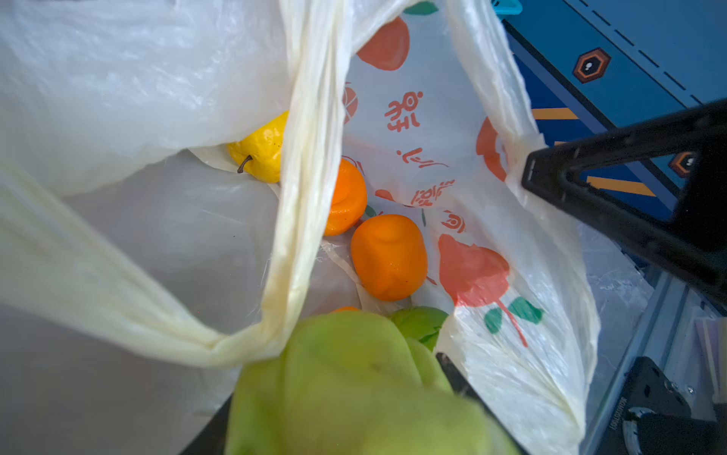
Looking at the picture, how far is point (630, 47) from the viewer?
37.7cm

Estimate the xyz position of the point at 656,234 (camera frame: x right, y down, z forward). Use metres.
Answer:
(0.099, 0.003, 0.084)

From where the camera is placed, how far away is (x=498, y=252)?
5.53 inches

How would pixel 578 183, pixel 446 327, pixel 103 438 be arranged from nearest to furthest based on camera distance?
1. pixel 578 183
2. pixel 446 327
3. pixel 103 438

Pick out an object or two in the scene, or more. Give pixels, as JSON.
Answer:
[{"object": "green fruit", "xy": [354, 374]}]

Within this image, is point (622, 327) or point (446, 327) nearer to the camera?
point (446, 327)

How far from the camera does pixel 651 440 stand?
254 mm

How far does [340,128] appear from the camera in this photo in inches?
2.76

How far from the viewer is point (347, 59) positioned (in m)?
0.07

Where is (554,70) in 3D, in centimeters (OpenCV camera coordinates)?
(35.7, -25.4, 45.4)

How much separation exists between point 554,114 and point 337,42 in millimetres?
578

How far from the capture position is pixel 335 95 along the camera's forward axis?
2.71 inches

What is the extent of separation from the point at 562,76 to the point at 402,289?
496 millimetres

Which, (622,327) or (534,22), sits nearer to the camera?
(622,327)

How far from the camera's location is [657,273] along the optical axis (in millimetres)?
423

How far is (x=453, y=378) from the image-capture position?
3.11 inches

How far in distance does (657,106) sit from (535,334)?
493 millimetres

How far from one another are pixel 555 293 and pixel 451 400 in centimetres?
9.3
